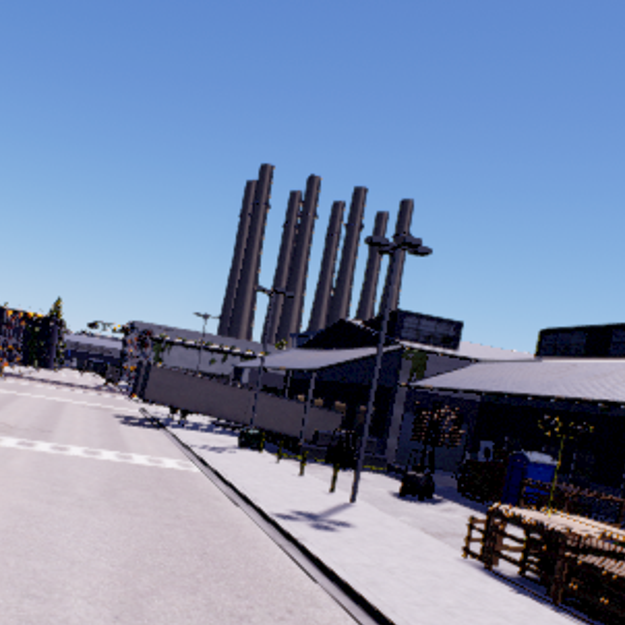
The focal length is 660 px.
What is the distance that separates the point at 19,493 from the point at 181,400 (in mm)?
30020

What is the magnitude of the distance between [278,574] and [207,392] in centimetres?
3459

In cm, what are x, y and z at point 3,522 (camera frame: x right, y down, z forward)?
(-715, 486, 1393)

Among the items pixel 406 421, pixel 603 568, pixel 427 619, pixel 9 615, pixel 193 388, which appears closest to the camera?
pixel 9 615

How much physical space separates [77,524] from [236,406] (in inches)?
1320

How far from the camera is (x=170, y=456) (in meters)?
31.2

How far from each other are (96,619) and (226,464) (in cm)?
2044

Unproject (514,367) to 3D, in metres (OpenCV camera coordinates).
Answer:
(11.58, 3.71, 40.67)

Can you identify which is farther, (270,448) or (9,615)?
(270,448)

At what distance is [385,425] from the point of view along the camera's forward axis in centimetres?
4390

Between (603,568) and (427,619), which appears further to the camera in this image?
(603,568)

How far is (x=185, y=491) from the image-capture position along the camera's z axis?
2222 cm

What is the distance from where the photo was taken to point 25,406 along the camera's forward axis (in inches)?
1760

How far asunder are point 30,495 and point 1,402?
102ft

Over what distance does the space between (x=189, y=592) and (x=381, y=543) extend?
26.2ft

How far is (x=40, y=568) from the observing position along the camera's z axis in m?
11.3

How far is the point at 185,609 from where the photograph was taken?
1064 centimetres

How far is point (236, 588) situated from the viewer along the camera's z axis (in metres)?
12.4

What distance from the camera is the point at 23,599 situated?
9.66m

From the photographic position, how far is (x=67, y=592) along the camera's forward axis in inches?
406

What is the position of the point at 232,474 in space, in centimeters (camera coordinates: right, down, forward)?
(-337, 691, 2664)

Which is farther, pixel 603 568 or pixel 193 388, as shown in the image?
pixel 193 388

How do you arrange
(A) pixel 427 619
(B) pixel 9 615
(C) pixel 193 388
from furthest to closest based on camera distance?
(C) pixel 193 388
(A) pixel 427 619
(B) pixel 9 615
